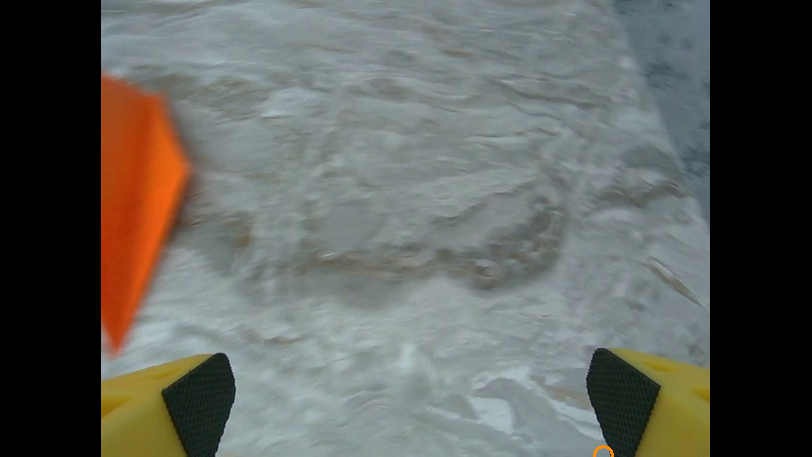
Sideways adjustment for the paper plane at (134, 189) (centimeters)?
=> Left: 20.0 centimeters
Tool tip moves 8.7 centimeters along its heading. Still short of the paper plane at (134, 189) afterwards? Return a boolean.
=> True
